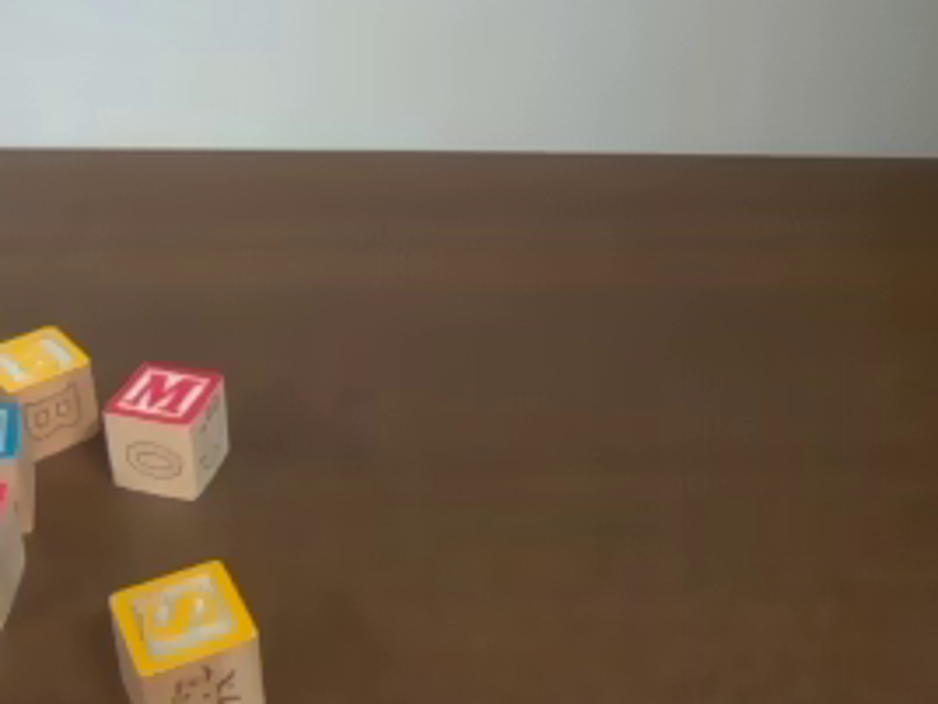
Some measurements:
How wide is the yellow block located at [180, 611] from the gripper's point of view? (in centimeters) 2.9 cm
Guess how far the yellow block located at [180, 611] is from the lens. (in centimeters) 29.1 cm
